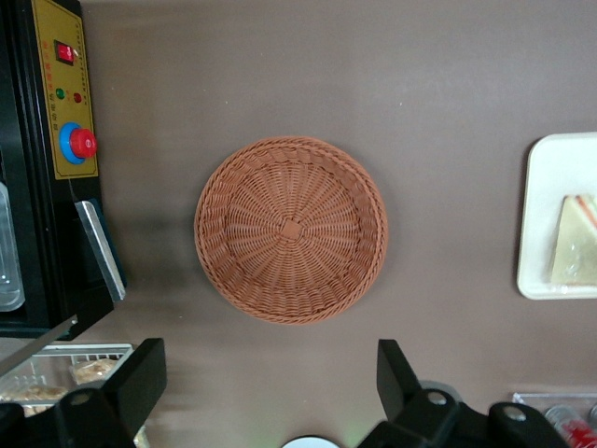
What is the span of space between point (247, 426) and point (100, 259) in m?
0.43

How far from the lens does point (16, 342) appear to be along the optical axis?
1.507ft

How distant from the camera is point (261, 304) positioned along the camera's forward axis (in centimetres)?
59.4

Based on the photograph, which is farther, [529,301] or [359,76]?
[529,301]

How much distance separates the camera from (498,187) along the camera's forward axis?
0.57 m

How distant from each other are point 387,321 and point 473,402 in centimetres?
22.9

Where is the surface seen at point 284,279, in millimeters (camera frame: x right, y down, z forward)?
(-29, 85, 609)

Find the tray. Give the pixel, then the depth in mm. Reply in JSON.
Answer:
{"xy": [547, 215], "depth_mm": 571}

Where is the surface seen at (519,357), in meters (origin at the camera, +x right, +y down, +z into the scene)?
(0.385, 0.226, 0.634)

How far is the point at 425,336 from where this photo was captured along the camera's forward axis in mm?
633

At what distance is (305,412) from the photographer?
0.68m

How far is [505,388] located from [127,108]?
806 millimetres

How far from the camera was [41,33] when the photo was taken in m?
0.45

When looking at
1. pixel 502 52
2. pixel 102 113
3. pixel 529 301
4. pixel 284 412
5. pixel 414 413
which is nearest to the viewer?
pixel 414 413

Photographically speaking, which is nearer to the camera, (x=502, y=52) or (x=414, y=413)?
(x=414, y=413)

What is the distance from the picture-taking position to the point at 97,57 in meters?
0.55

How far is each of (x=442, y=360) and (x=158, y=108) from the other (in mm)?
643

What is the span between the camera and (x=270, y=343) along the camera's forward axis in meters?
0.65
